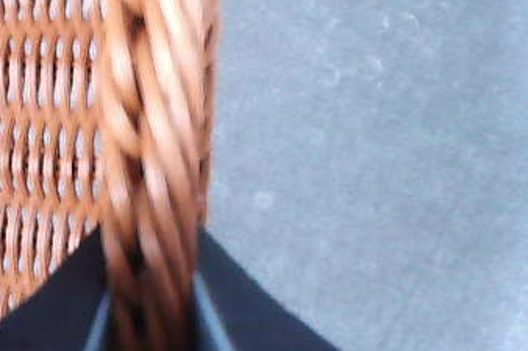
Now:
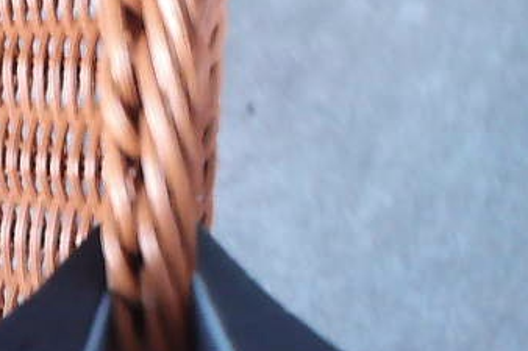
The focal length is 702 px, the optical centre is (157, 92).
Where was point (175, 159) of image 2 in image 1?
moved
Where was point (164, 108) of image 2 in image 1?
moved
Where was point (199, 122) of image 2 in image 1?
moved
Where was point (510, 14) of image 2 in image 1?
[334, 208]
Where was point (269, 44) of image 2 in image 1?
hidden
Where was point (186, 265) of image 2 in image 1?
on the gripper
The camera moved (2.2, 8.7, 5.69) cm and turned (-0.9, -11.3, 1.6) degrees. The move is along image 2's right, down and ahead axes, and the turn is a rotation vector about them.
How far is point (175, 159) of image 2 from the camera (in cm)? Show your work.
In image 1: it moved, so can't triangulate
Depth by eye ≈ 10.1 cm
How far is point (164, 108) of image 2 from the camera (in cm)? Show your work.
In image 1: it moved, so can't triangulate
Depth by eye ≈ 10.2 cm
